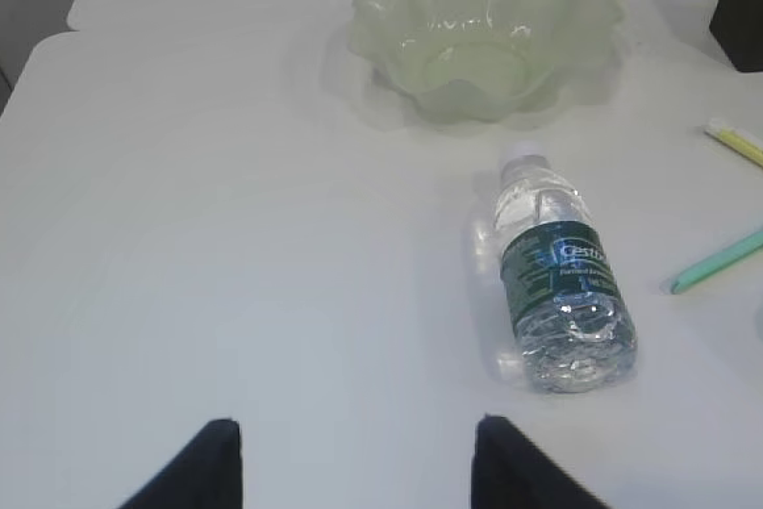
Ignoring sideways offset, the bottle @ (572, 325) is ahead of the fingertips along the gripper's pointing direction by twenty-one centimetres.
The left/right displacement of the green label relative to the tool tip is eleven centimetres to the right.
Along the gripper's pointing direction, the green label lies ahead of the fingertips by twenty-four centimetres.
